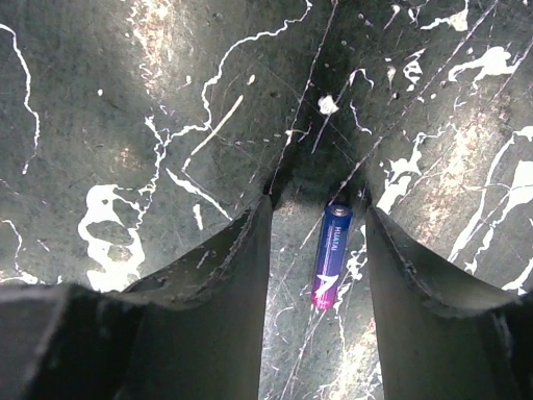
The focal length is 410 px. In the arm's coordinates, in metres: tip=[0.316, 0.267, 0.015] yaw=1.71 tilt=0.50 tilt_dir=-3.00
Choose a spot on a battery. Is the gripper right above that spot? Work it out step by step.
Battery: pixel (336, 222)
Where the gripper would land: (322, 217)
Offset right in the image ≈ 0.005 m
Offset up in the image ≈ -0.001 m
Image right, in the arm's axes = (cos(yaw), sin(yaw)) = (cos(1.71), sin(1.71)) = (-0.139, 0.990)
Image up, in the arm's axes = (-sin(yaw), cos(yaw)) = (-0.990, -0.139)
Move = offset right × image right + offset up × image up = 0.005 × (-0.139, 0.990) + (-0.001) × (-0.990, -0.139) = (0.000, 0.005) m
Goal = tip + move = (0.316, 0.267) + (0.000, 0.005) = (0.316, 0.272) m
Distance to move = √(0.000² + 0.005²) = 0.005 m
Lined up (within 0.02 m)? 0.005 < 0.02, so yes
